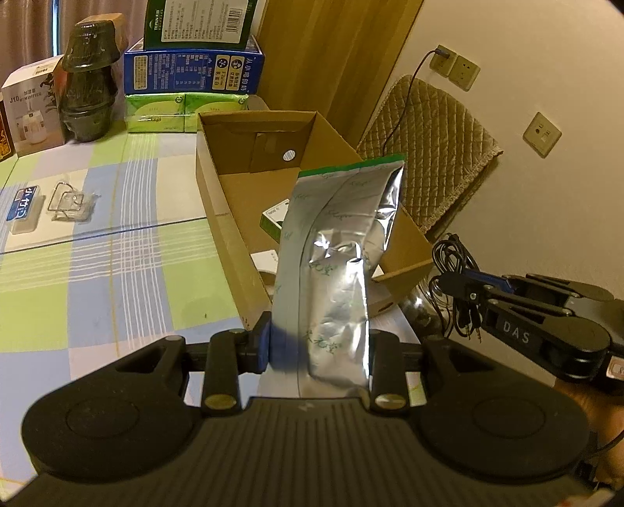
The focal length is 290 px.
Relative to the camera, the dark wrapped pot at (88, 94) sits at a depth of 0.38 meters.
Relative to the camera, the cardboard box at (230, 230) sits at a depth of 0.29 meters.
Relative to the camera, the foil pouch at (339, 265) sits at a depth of 0.12 meters.
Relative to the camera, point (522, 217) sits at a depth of 0.61 meters.
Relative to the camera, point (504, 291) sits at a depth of 0.18 meters.
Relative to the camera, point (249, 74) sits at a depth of 0.49 meters.
